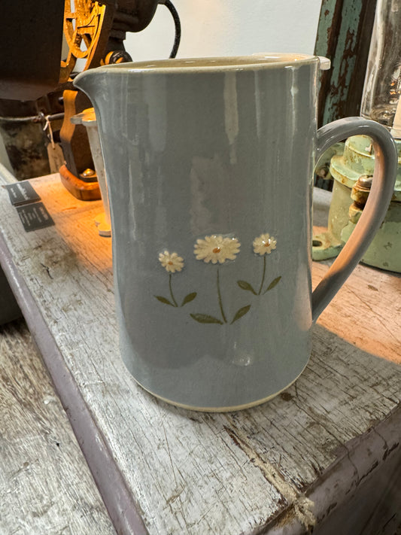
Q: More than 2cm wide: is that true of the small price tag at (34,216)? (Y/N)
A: Y.
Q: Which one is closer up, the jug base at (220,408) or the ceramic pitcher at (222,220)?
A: When the jug base at (220,408) and the ceramic pitcher at (222,220) are compared by distance to the camera, the closer is the ceramic pitcher.
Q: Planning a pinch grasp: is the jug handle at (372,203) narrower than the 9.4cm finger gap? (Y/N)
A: Y.
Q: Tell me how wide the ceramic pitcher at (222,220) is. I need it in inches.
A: Edge to edge, the ceramic pitcher at (222,220) spans 6.3in.
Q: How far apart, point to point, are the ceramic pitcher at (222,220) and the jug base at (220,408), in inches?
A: A string stretched from the ceramic pitcher at (222,220) to the jug base at (220,408) would measure 4.1in.
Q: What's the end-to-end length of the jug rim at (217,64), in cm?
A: A ruler laid along the jug rim at (217,64) would read about 12.6cm.
